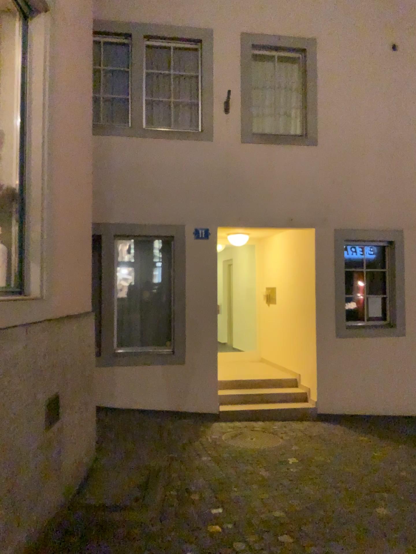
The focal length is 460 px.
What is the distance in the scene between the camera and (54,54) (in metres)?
3.44

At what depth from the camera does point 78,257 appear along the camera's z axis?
4102 millimetres

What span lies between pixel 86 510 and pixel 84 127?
321cm

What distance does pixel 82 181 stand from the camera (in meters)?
4.28

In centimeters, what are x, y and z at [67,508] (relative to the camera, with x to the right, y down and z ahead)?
(-102, 173, 337)

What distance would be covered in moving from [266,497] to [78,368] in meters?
1.87

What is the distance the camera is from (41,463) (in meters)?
2.92

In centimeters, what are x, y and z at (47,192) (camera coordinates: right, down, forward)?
(-111, -54, 321)

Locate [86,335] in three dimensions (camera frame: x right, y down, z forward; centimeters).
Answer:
(-115, 61, 441)

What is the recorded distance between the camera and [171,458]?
4.47 m

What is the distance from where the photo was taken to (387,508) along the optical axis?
3518 mm

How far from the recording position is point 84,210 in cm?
435

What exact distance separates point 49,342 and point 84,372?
1.20 m

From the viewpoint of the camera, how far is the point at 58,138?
3600mm

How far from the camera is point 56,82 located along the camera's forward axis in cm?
361

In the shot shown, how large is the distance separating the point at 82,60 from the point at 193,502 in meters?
3.81

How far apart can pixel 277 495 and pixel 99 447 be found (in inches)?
74.7
